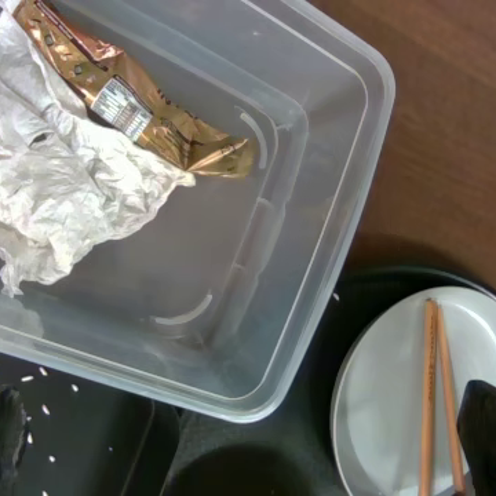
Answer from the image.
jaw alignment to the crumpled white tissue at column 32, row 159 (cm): 10.8 left; 1.4 up
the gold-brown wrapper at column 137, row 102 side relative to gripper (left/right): left
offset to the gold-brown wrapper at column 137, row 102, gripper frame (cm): 6.0 left; 3.6 up; 18.9 forward
